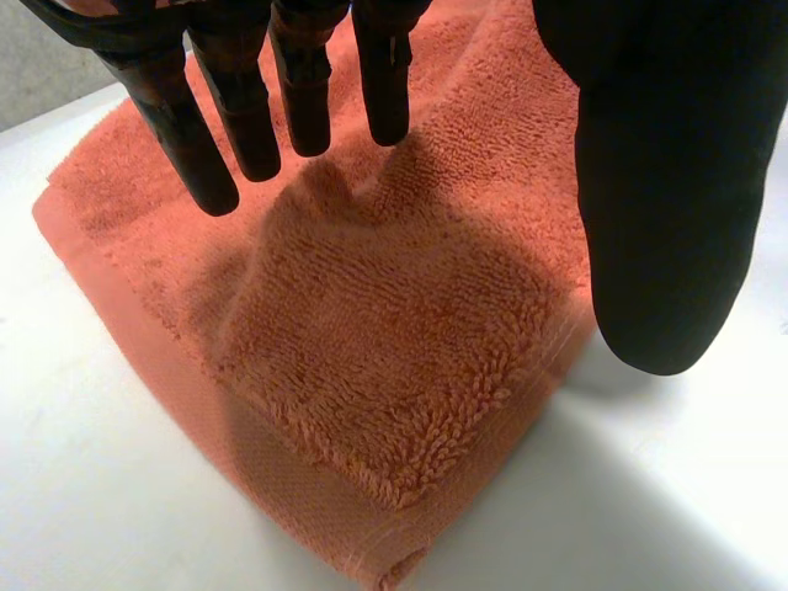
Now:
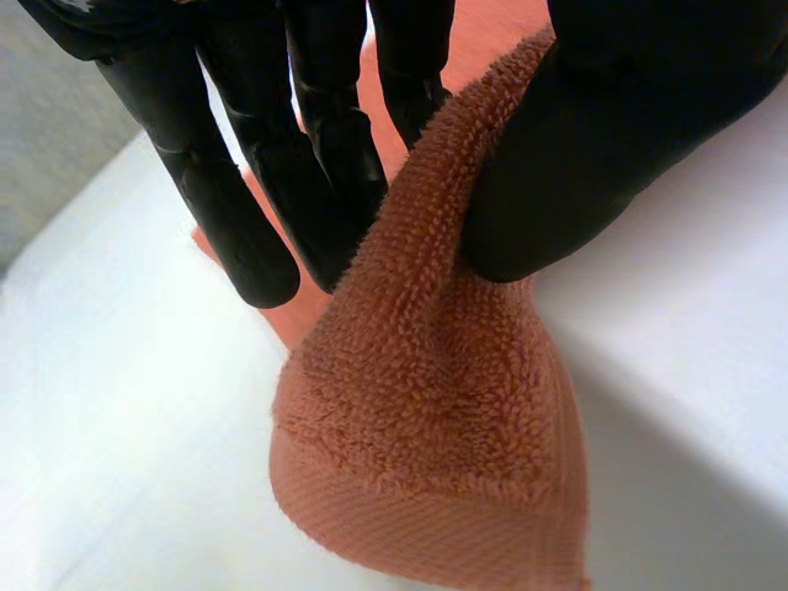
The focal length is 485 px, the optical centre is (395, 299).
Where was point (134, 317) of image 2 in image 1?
out of view
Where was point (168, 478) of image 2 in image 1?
out of view
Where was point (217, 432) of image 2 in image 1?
out of view
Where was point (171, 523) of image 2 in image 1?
out of view
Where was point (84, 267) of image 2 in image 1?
out of view
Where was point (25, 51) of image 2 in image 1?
out of view
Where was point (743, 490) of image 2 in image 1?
out of view
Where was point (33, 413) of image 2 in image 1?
out of view
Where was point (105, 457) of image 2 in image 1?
out of view
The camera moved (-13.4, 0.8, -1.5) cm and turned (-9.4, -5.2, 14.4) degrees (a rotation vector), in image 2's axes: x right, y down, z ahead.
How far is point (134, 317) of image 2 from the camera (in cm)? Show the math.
In image 1: out of view, so can't triangulate
Depth ≈ 40.0 cm
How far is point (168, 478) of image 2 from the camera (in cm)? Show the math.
In image 1: out of view, so can't triangulate
Depth ≈ 29.2 cm
